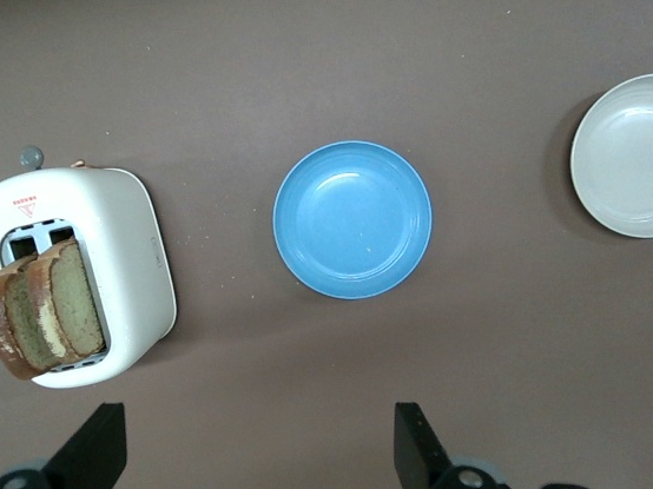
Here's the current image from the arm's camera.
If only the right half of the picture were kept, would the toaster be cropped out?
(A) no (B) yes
B
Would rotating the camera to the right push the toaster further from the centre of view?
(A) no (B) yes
B
